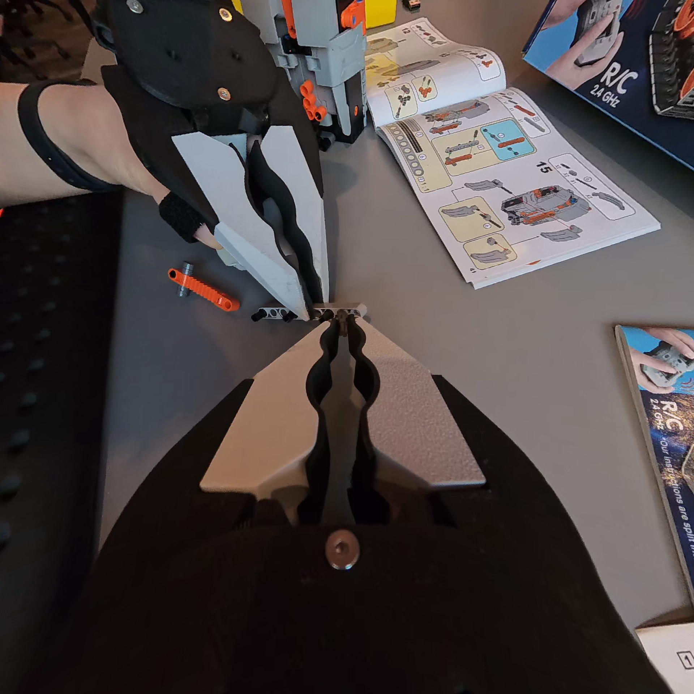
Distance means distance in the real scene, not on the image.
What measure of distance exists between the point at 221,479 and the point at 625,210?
0.271 metres

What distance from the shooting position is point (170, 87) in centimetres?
12.8

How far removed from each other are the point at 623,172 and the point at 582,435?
196mm

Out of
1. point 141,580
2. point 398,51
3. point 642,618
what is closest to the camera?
point 141,580

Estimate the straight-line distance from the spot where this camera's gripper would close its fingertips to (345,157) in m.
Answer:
0.180

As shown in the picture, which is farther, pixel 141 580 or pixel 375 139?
pixel 375 139

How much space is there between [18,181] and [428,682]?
350 millimetres

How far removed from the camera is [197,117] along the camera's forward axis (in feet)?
0.445

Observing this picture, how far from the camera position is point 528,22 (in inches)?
12.28

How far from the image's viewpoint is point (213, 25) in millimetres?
139

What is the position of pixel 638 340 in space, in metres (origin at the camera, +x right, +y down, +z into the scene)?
(0.149, -0.003, 0.149)

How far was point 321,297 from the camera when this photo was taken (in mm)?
167

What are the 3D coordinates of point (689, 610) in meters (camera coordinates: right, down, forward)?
(0.129, 0.099, 0.109)

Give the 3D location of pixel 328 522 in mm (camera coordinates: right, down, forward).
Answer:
(-9, 82, 136)

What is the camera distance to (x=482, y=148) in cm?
22.7

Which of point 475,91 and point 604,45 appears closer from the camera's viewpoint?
point 604,45

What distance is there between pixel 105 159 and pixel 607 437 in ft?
1.028

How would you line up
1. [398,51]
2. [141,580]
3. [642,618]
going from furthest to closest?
[398,51] > [642,618] > [141,580]

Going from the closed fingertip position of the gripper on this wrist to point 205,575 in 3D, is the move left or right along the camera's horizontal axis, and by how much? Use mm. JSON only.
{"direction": "left", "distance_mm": 21}

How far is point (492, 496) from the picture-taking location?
0.062 m

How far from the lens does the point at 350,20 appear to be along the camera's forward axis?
0.189 meters

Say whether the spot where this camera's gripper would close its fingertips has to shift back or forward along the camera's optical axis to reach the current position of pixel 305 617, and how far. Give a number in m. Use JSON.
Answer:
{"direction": "back", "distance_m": 0.110}

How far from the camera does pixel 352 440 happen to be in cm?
15.1

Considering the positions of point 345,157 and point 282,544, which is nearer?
point 282,544

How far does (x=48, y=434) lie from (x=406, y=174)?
277mm

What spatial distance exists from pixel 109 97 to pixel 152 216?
0.095 meters

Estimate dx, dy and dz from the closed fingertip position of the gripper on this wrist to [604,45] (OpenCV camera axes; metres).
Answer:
(0.175, -0.190, 0.043)
